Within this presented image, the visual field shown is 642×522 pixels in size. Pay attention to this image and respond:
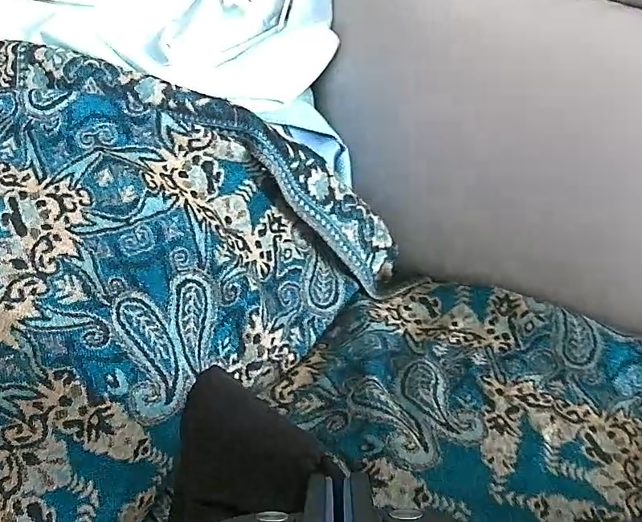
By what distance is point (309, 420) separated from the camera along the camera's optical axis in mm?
352

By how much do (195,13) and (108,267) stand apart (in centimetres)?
24.2

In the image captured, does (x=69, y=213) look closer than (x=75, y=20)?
Yes

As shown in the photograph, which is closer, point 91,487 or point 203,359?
point 91,487

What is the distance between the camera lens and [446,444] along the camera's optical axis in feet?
1.07

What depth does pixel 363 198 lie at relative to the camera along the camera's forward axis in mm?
474

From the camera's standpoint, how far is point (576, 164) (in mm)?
388

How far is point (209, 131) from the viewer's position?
370 millimetres

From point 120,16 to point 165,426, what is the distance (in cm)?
29.6

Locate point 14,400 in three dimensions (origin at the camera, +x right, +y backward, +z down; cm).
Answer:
(-14.4, -24.9, 6.1)

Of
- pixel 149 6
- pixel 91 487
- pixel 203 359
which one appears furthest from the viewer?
pixel 149 6

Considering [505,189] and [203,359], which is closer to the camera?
[203,359]

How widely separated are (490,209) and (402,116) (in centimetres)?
9.6

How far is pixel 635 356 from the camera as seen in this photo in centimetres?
37.9

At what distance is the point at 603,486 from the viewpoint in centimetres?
29.5

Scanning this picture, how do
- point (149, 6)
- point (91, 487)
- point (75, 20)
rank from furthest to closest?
1. point (149, 6)
2. point (75, 20)
3. point (91, 487)

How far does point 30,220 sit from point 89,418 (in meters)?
0.11

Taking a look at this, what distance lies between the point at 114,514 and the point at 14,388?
0.08 meters

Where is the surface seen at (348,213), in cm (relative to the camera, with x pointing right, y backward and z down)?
(1.9, -42.1, -3.4)

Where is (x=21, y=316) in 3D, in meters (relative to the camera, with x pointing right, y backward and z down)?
(-0.147, -0.267, 0.023)

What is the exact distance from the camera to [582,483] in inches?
11.72

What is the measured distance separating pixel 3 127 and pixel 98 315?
0.440 ft

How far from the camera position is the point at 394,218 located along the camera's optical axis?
18.43 inches
